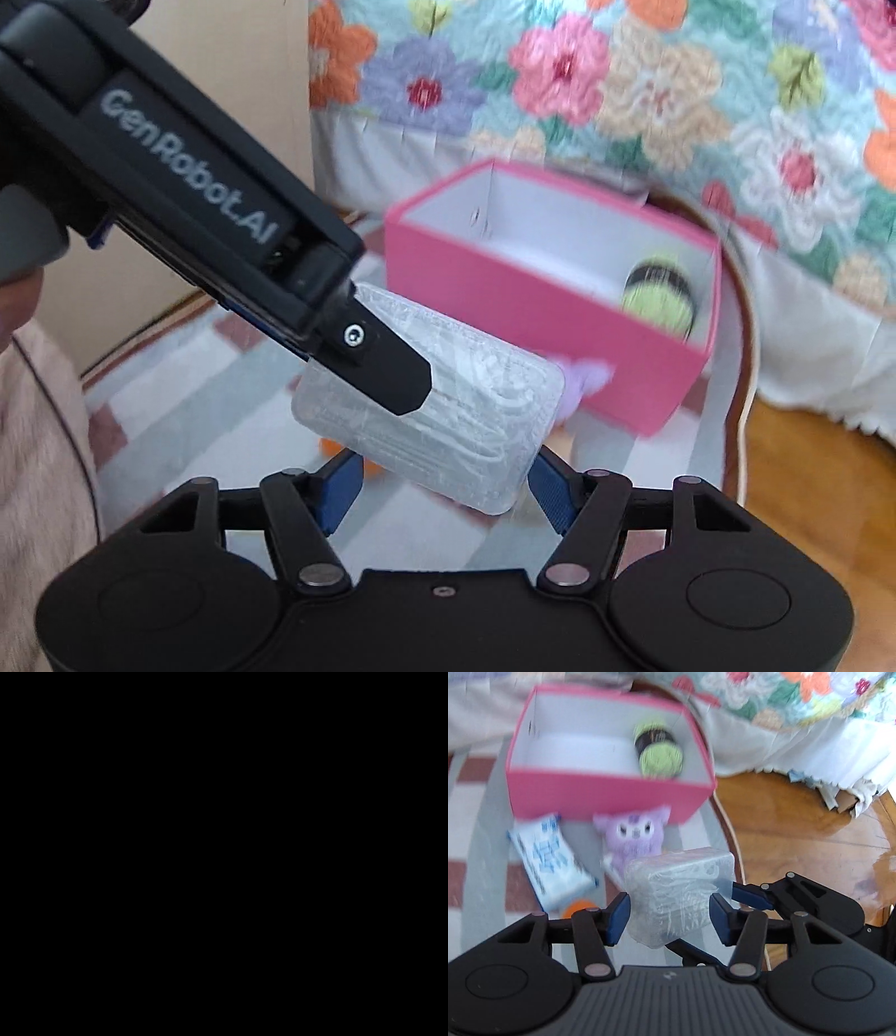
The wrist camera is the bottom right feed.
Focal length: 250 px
**camera to the blue-and-white packet at (x=550, y=859) distance pls
(in m) Round it.**
The estimated depth of the blue-and-white packet at (x=550, y=859) from the camera is 0.29 meters.

**Give me the depth of the glossy wood floor at (x=799, y=835). (in m) Round it.**
The range from the camera to the glossy wood floor at (x=799, y=835) is 0.59 meters.

**I'd like the distance from the camera to pixel (x=645, y=809). (in m) Round it.**
In camera coordinates, pixel (x=645, y=809) has a depth of 0.35 meters.

**Estimate the camera's range to the striped rug at (x=467, y=835). (in m) Round it.**
The striped rug at (x=467, y=835) appears at a camera distance of 0.26 meters.

